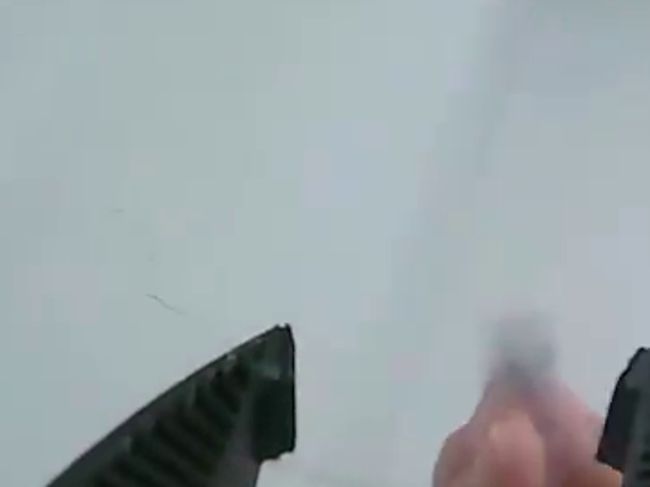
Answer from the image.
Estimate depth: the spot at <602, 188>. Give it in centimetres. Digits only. 43.1
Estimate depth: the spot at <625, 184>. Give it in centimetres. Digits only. 43.5
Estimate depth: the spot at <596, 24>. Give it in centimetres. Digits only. 45.7
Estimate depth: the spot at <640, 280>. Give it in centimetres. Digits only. 42.1
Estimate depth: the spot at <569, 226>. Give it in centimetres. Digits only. 42.2
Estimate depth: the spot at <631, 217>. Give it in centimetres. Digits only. 43.0
